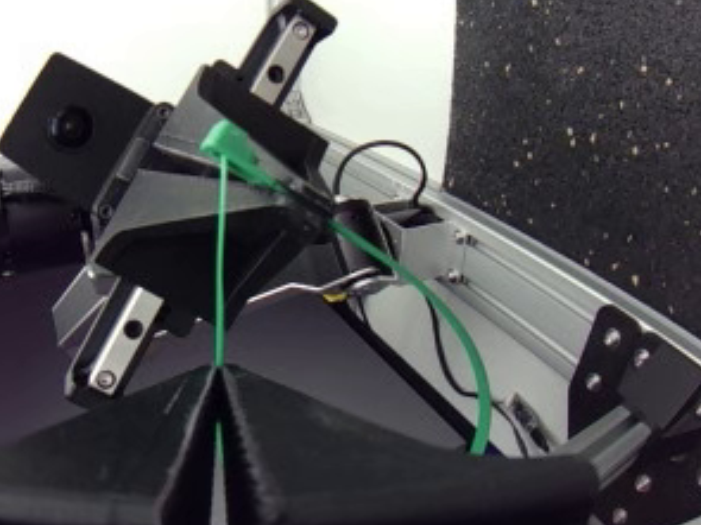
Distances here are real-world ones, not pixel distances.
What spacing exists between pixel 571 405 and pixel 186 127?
1.206 ft

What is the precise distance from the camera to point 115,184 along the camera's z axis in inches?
6.59

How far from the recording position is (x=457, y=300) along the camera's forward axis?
1.814ft

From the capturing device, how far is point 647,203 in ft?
1.13

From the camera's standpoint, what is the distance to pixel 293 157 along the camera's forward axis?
166 millimetres

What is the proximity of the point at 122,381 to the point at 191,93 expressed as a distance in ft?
0.32

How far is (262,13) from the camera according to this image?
74.5 centimetres

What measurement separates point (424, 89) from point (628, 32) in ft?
0.85

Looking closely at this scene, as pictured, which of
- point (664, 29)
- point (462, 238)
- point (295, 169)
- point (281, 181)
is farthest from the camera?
point (462, 238)

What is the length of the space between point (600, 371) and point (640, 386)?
2.63 inches

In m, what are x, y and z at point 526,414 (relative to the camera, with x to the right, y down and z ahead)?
(0.174, 0.144, 0.488)

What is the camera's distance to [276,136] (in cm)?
16.4

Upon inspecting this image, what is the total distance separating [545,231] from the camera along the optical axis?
436 mm

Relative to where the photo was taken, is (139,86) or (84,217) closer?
(84,217)

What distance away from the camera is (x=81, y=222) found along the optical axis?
0.23m

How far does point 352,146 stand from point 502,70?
0.27 meters

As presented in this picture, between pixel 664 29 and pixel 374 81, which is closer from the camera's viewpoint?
pixel 664 29

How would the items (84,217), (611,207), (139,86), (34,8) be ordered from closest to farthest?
1. (84,217)
2. (611,207)
3. (34,8)
4. (139,86)

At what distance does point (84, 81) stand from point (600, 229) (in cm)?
36.3

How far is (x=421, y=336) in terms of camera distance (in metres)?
0.63

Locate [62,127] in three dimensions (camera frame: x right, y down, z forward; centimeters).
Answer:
(-9.8, -4.7, 16.4)

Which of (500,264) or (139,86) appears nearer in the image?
(500,264)

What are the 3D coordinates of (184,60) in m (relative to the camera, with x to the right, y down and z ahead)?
(-0.231, -0.293, 0.713)
